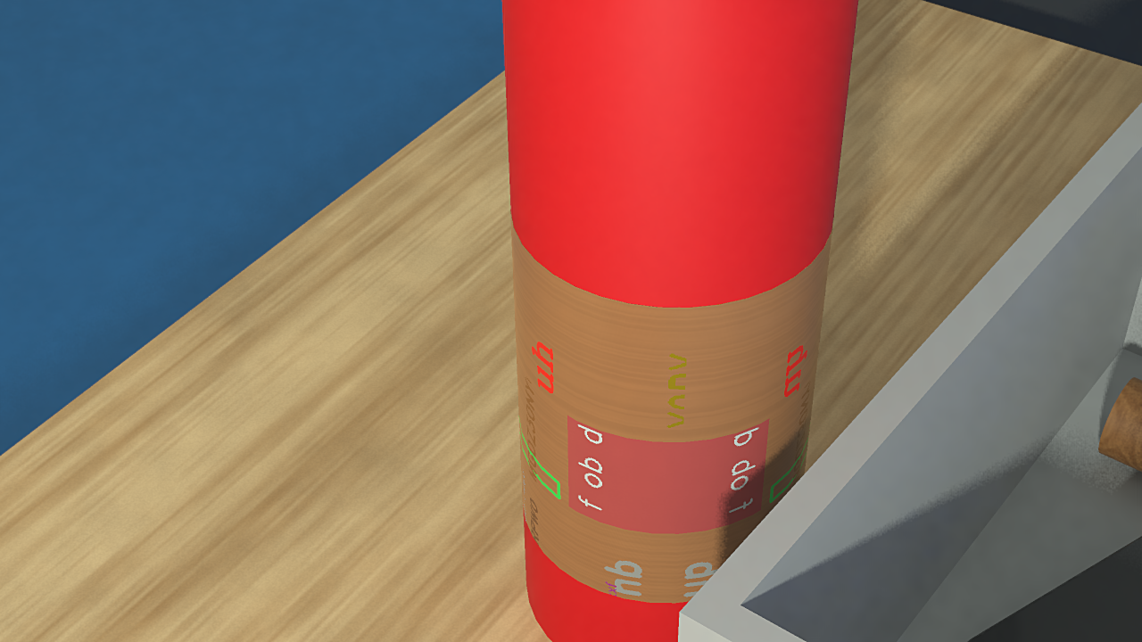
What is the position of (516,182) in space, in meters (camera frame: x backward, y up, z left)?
(-0.436, 0.036, 0.014)

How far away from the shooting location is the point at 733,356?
43.9cm

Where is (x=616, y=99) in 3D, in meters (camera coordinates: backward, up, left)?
(-0.388, 0.051, -0.011)

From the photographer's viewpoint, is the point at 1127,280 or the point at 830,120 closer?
the point at 830,120

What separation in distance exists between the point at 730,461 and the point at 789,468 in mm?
30

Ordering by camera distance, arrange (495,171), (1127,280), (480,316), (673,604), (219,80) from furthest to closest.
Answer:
(219,80), (495,171), (480,316), (1127,280), (673,604)

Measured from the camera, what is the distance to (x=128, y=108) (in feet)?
6.511

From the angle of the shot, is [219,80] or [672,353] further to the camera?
[219,80]

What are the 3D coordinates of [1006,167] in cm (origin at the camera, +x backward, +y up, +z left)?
(-73.6, 6.8, -19.1)

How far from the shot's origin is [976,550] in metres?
0.562

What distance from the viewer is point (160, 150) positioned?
1.918 meters

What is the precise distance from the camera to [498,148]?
75.1 cm

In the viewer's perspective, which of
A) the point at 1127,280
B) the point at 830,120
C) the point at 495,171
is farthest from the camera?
the point at 495,171

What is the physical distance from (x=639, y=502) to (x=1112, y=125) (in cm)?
39.2

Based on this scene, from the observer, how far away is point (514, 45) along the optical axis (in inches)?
15.98

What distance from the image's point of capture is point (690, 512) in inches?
18.66

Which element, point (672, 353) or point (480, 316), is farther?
point (480, 316)

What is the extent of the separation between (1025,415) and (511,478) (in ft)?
0.583

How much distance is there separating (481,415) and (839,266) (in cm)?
16.7

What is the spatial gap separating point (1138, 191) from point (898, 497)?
0.161 meters

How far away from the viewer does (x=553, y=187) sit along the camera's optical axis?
417 millimetres

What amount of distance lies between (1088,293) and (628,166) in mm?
227

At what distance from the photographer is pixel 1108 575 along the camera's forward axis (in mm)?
512
